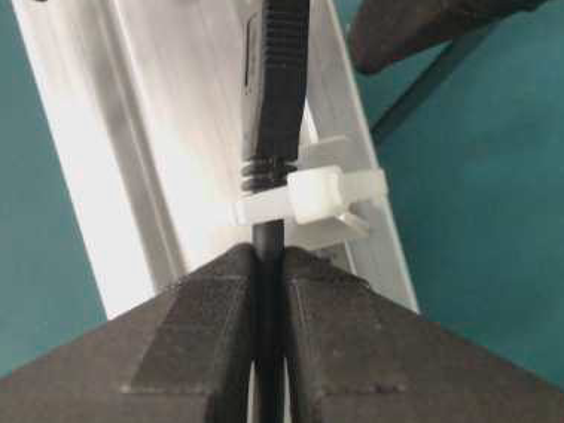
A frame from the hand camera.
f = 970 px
- direct distance pixel <534, 131>–pixel <417, 379> (inches): 6
- pixel <463, 195> observed depth (inches): 9
- point-to-point distance pixel <331, 326>–pixel <174, 119> (inches): 4
- viewer distance to pixel <331, 326> (inches): 4
- deeper of pixel <146, 352> and pixel <174, 119>: pixel <174, 119>
- pixel <262, 67> depth from viewpoint (inches): 6
